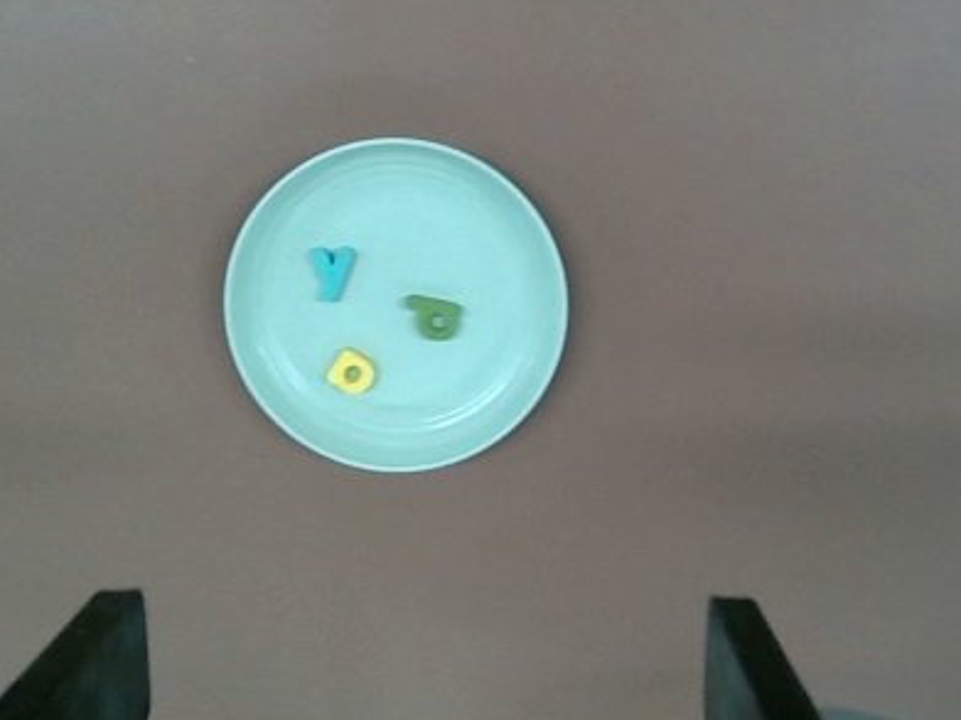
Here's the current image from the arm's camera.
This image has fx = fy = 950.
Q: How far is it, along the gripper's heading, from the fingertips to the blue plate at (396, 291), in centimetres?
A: Around 41.1 centimetres.
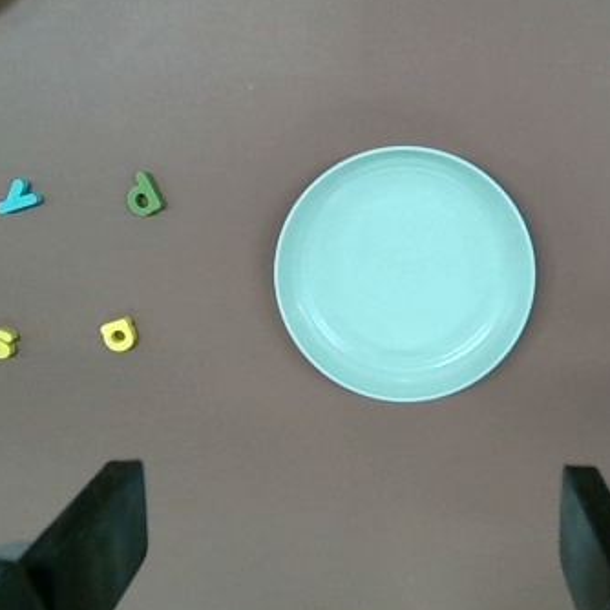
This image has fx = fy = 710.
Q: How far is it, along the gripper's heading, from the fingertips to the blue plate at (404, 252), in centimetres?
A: Around 39.4 centimetres.
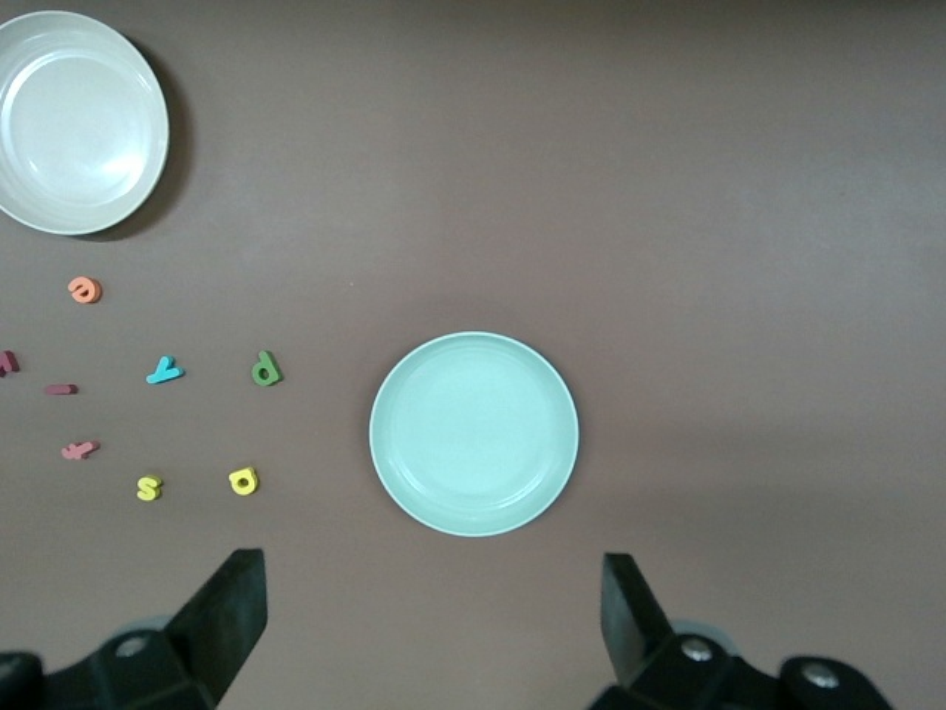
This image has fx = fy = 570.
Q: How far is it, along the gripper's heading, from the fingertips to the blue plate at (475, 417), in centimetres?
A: Around 39.5 centimetres.
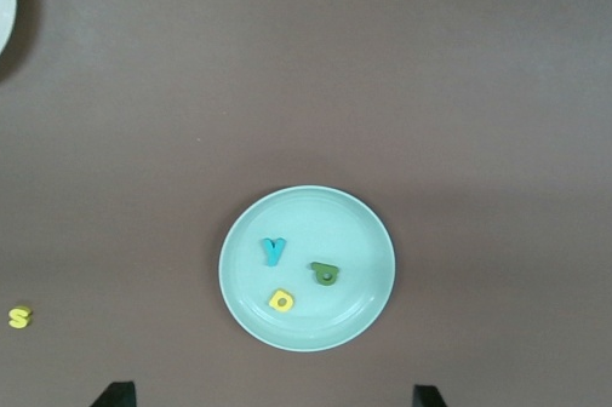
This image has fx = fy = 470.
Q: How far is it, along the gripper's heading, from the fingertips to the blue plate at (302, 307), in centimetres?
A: Around 39.0 centimetres.
